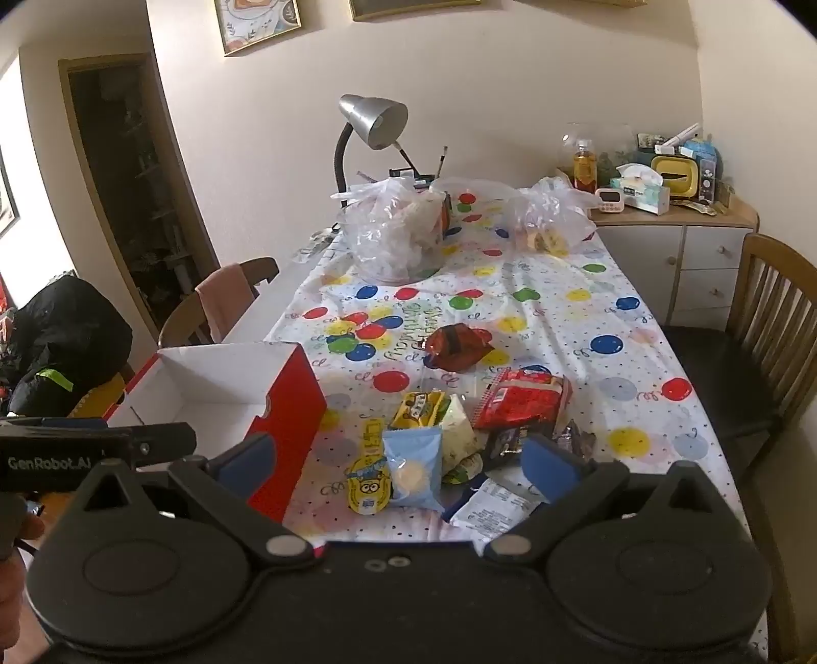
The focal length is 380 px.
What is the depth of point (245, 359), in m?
0.483
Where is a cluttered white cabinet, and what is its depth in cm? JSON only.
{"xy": [678, 255], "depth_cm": 80.3}
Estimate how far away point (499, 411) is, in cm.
41.1
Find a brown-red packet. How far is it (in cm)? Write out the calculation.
Pixel: (457, 345)
Endpoints: (456, 372), (461, 323)
Apparent size = √((461 − 456)² + (372 − 323)²) = 49 px
True size ≈ 6.5 cm
Depth = focal length × true size / apparent size = 380 × 6.5 / 49 = 50.4 cm
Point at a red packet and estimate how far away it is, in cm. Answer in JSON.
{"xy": [521, 403], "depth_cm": 40.5}
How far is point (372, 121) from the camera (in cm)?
76.4
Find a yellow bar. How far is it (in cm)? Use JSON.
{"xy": [421, 408], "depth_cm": 41.3}
